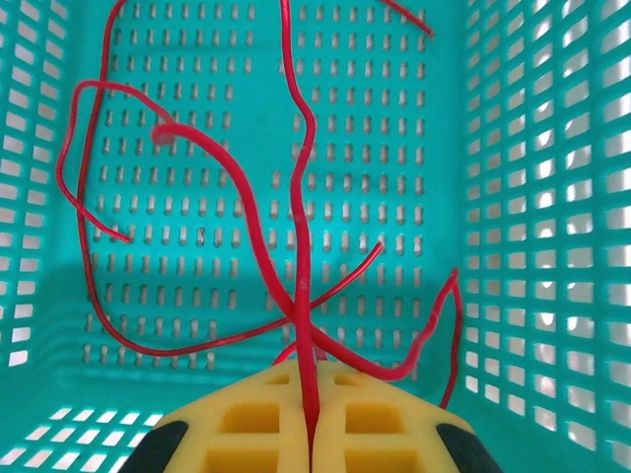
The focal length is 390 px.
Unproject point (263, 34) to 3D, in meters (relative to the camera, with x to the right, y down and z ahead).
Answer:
(-0.024, -0.108, 0.203)

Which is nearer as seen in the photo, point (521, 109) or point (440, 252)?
point (521, 109)

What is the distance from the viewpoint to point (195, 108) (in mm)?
200

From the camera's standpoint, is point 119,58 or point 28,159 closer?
point 28,159

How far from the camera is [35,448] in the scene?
148 mm

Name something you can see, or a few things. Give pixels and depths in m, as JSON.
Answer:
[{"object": "teal perforated plastic basket", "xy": [552, 196], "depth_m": 0.130}]

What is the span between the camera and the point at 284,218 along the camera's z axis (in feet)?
0.635

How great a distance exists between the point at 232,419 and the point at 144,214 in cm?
15.0

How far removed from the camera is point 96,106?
199 millimetres

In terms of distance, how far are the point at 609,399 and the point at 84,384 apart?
0.689ft

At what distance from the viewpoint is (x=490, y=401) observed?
15.5 cm

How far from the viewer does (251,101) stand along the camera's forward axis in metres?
0.200

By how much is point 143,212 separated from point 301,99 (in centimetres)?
9.9

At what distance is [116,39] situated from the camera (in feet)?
0.681

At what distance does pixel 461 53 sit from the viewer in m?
0.189

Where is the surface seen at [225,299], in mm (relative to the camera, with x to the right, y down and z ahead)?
(-41, 29, 190)

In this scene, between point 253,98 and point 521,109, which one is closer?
point 521,109

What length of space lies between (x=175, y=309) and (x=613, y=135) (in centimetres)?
18.5
